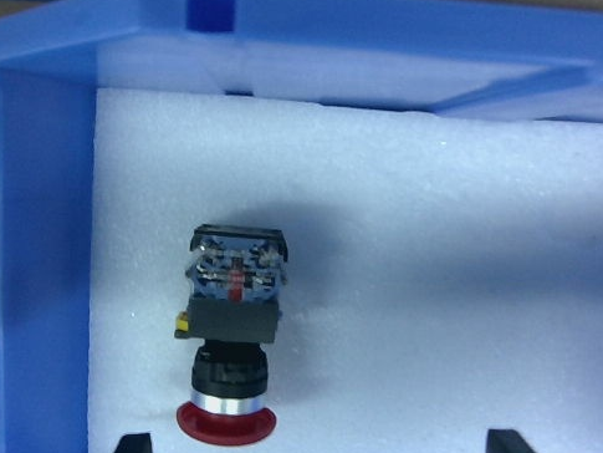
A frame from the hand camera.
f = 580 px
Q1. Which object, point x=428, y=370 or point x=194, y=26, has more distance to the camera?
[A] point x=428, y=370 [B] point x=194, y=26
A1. A

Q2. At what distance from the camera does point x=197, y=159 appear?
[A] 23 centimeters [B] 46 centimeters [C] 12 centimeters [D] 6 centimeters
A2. A

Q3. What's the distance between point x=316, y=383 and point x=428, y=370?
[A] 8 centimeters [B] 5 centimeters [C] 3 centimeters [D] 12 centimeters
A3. B

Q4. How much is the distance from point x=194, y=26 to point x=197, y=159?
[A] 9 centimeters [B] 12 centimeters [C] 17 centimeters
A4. B

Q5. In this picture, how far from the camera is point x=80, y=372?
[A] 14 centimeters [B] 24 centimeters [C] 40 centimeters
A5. B

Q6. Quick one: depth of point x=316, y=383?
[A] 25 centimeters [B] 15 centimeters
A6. A

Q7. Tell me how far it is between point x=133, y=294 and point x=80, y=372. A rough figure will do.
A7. 4 centimeters

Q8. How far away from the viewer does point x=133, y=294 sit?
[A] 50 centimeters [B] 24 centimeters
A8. B

